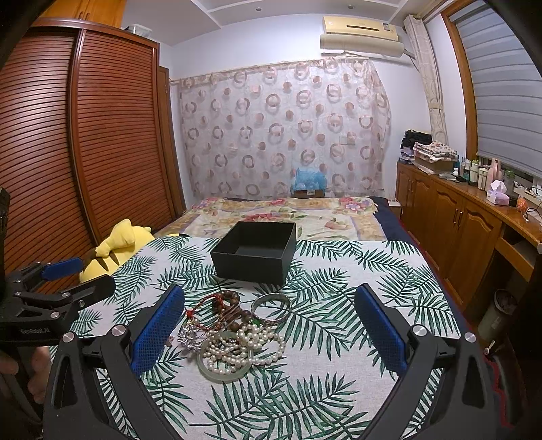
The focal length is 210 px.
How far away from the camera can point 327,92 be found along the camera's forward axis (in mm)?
1722

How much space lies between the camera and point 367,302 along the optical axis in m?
0.092

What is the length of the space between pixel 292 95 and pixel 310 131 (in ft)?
1.386

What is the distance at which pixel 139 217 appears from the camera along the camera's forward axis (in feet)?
3.622

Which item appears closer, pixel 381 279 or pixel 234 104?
pixel 381 279

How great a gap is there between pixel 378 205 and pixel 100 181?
172.7 centimetres

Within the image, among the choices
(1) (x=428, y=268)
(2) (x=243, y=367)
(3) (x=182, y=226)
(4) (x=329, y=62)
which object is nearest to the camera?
(2) (x=243, y=367)

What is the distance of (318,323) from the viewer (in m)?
0.261

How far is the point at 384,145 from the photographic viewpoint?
1818mm

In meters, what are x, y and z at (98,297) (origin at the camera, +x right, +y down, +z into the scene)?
(-0.132, 0.053, 0.113)

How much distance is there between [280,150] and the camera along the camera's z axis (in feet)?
6.814

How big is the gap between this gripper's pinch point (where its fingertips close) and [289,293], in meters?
0.206

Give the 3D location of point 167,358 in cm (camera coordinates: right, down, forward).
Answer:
(-13.8, 17.5, 21.6)

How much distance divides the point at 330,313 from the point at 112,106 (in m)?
1.352

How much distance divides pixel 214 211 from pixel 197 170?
43.37 inches

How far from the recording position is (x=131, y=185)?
40.31 inches

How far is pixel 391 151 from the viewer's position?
72.52 inches

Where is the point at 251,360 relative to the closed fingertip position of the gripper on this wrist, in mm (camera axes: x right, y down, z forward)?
(-23, 116, 78)

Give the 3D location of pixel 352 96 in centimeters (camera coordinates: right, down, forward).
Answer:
(82.5, -132.9, 167.8)

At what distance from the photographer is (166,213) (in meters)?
1.374

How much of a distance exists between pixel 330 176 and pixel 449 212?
128.5 centimetres

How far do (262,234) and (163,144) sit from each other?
4.227ft

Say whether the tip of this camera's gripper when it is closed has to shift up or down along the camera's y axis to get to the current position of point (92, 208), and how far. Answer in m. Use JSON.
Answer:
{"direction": "up", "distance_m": 0.136}

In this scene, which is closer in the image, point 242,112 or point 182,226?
point 182,226

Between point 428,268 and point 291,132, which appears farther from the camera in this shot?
point 291,132

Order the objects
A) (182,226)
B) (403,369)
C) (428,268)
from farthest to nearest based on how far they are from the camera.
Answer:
(182,226), (428,268), (403,369)

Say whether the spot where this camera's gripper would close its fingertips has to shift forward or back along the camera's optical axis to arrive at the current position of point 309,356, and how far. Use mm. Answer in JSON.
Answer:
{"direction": "forward", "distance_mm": 86}
